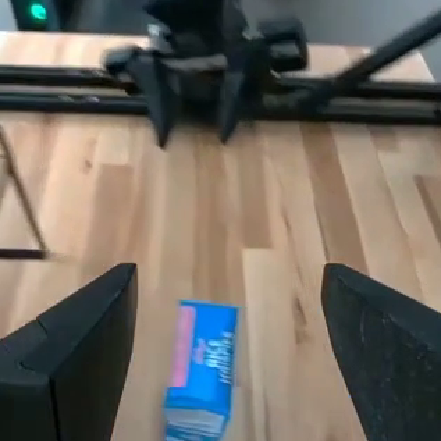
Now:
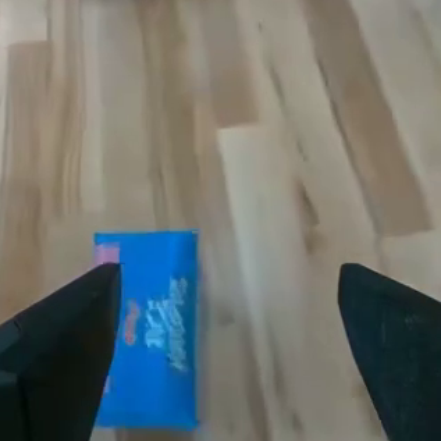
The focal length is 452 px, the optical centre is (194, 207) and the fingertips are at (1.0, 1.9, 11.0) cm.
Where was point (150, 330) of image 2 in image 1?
[209, 357]
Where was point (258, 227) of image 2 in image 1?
[264, 321]
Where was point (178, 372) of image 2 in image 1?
[225, 386]
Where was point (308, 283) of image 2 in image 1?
[295, 365]
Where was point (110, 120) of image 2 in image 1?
[168, 229]
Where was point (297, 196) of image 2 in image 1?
[293, 304]
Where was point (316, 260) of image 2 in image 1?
[302, 349]
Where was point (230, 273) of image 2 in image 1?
[241, 350]
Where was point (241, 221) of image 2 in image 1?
[252, 315]
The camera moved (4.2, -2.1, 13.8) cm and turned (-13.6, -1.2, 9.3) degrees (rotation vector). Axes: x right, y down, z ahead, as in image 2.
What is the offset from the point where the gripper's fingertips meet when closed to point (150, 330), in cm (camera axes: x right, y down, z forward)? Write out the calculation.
Same point in image 1: (209, 357)
Lens distortion: small
Corrected for the turn = (209, 357) rotated by (13.6, 1.2, -9.3) degrees = (232, 240)
Shift in y = 240 − 330 = -90 px
Pixels from centre = 240 − 207 = 33 px
Depth = (focal length × move down − pixels from centre × move ahead) ÷ shift = (452 × (-2.1) − 33 × 13.8) ÷ (-90) = (-949.2 − 455.4) ÷ (-90) = -1404.6 ÷ (-90) = 15.6 cm
Right of the camera = (x − centre x) × depth ÷ focal length = (150 − 194) × 15.6 ÷ 452 = -1.5 cm
Down from the camera = (y − centre y) × depth ÷ focal length = (330 − 207) × 15.6 ÷ 452 = 4.2 cm
Offset = (right, down, depth) − fingertips = (-1.5, 4.2, 15.6) − (1.0, 1.9, 11.0) = (-2.5, 2.3, 4.6) cm
Between the fingers? no
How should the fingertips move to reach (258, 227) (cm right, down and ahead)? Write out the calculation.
Same point in image 1: (264, 321)
Lens distortion: small
Corrected for the turn = (264, 321) rotated by (13.6, 1.2, -9.3) degrees = (280, 199)
Shift in y = 199 − 227 = -28 px
Pixels from centre = 199 − 207 = -8 px
Depth = (focal length × move down − pixels from centre × move ahead) ÷ shift = (452 × (-2.1) − (-8) × 13.8) ÷ (-28) = (-949.2 − (-110.4)) ÷ (-28) = -838.8 ÷ (-28) = 30.0 cm
Right of the camera = (x − centre x) × depth ÷ focal length = (258 − 194) × 30.0 ÷ 452 = 4.2 cm
Down from the camera = (y − centre y) × depth ÷ focal length = (227 − 207) × 30.0 ÷ 452 = 1.3 cm
Offset = (right, down, depth) − fingertips = (4.2, 1.3, 30.0) − (1.0, 1.9, 11.0) = (3.2, -0.6, 19.0) cm
Between the fingers? no
